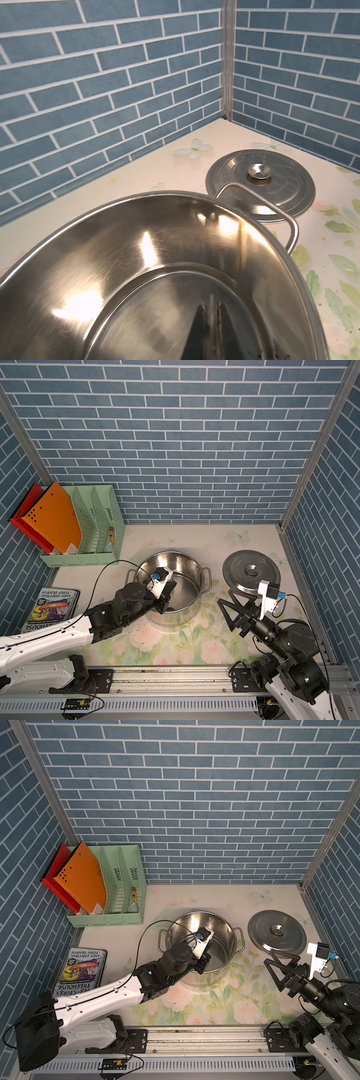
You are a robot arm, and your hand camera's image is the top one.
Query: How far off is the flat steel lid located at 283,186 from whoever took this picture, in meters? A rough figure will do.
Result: 0.44 m.
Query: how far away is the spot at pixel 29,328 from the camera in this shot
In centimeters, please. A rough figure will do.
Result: 20 cm.
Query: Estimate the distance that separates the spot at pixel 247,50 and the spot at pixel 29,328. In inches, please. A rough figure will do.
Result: 29 in.
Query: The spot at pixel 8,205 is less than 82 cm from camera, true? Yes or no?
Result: Yes.
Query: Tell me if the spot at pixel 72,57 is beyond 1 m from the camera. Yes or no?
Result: No.
